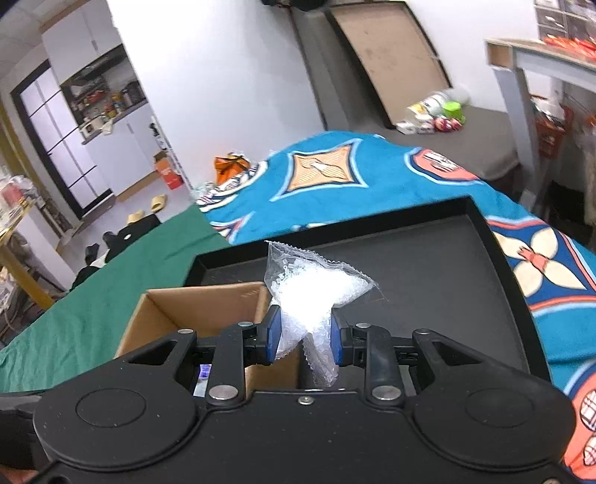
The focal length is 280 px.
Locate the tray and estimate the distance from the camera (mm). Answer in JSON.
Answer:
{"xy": [447, 268], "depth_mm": 267}

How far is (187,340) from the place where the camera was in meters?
0.081

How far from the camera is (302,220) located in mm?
419

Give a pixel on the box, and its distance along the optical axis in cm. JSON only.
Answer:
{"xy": [209, 309], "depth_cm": 24.2}

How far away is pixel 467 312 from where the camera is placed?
0.744 feet

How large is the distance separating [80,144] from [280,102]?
2.211 metres

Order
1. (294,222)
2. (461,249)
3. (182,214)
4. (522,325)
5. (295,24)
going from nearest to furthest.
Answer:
1. (522,325)
2. (461,249)
3. (294,222)
4. (182,214)
5. (295,24)

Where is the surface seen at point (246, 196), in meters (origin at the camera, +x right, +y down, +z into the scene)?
(-0.112, -0.093, 0.516)

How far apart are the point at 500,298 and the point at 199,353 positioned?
266 millimetres

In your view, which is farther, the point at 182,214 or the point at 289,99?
the point at 289,99

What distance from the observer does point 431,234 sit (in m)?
0.303

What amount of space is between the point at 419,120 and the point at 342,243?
43.2cm

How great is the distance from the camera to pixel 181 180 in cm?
181.2

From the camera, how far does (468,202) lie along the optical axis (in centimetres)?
29.1

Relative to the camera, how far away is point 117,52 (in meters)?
1.548

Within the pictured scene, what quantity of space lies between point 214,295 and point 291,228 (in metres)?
0.194

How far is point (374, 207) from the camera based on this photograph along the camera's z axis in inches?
15.23

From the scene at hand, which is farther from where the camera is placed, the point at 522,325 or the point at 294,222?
the point at 294,222

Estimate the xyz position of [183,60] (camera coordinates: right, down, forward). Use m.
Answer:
(-0.596, -0.898, 1.040)
